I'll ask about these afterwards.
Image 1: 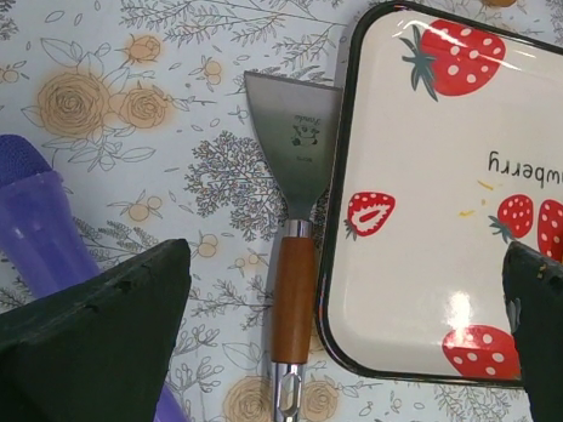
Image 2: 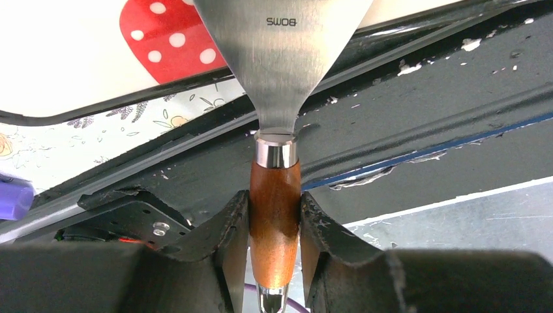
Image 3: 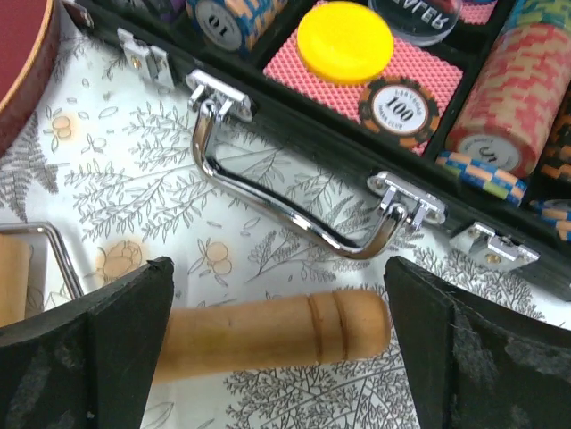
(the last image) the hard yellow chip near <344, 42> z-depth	19 centimetres
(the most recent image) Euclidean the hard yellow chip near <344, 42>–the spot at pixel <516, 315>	15 centimetres
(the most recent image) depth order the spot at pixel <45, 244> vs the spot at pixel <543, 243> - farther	the spot at pixel <45, 244>
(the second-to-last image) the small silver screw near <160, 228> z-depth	25 centimetres
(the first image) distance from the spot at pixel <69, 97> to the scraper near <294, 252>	17 centimetres
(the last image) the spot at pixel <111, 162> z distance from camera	20 centimetres
